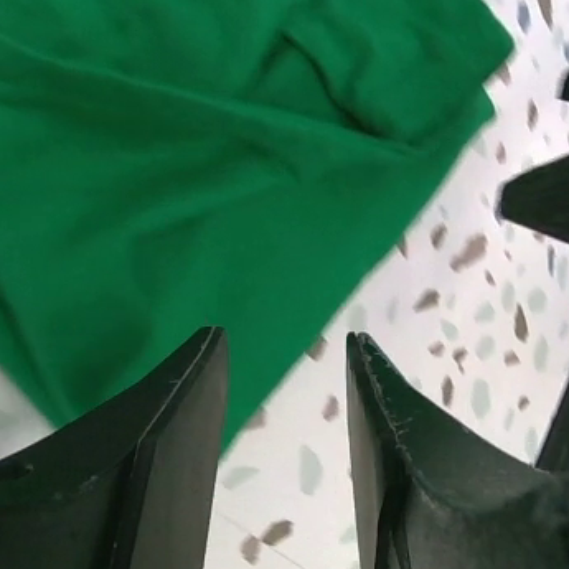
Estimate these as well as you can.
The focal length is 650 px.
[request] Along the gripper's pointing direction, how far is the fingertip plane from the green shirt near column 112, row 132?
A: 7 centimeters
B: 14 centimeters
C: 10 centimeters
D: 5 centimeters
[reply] A
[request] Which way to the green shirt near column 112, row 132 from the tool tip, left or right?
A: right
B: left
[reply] B
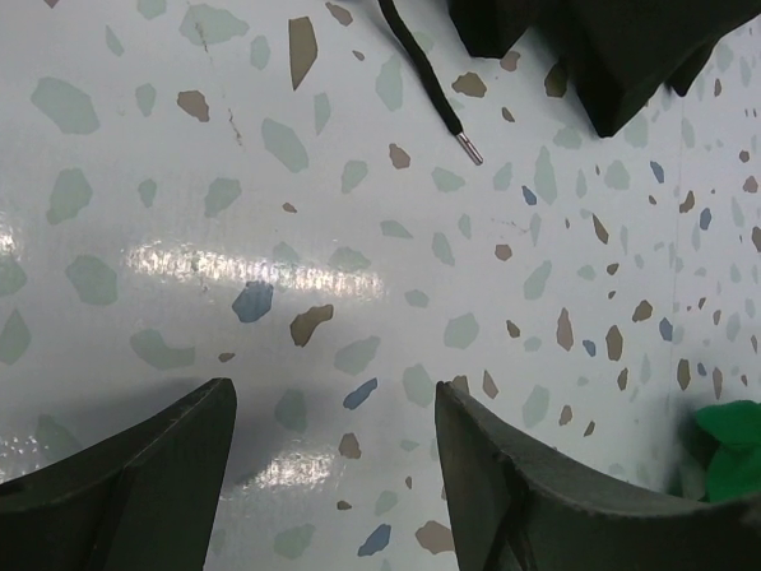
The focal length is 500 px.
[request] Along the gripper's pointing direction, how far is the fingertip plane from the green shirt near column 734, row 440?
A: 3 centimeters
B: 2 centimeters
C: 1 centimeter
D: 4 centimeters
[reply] D
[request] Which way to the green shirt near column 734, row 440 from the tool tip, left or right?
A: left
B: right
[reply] B
